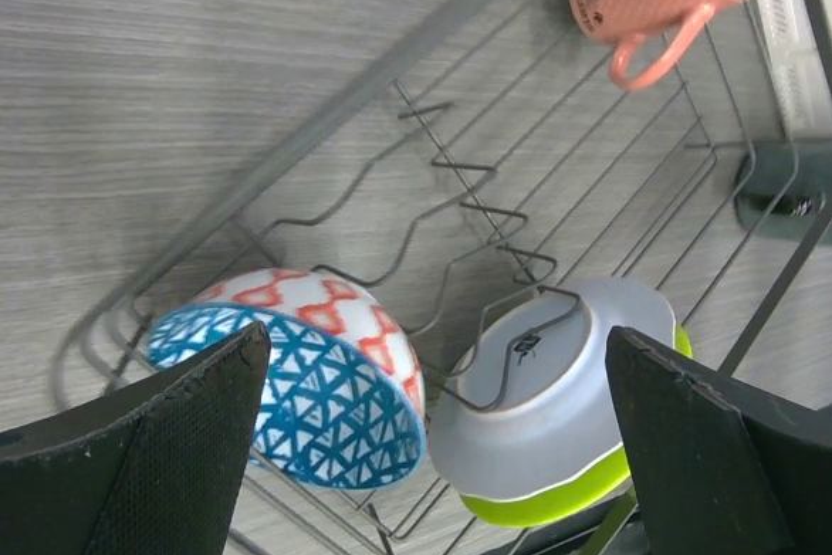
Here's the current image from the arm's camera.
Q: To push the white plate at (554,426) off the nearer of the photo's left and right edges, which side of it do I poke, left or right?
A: left
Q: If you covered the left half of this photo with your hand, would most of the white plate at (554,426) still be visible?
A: yes
